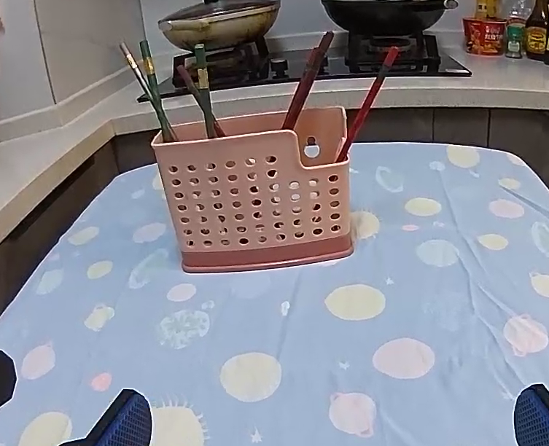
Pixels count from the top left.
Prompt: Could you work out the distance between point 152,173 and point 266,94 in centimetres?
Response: 30.3 centimetres

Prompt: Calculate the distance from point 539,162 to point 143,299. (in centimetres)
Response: 85.2 centimetres

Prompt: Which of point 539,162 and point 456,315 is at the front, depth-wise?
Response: point 456,315

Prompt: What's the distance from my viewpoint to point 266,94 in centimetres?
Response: 89.3 centimetres

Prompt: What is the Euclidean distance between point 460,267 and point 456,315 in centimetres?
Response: 7.2 centimetres

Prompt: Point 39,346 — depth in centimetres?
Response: 40.2 centimetres

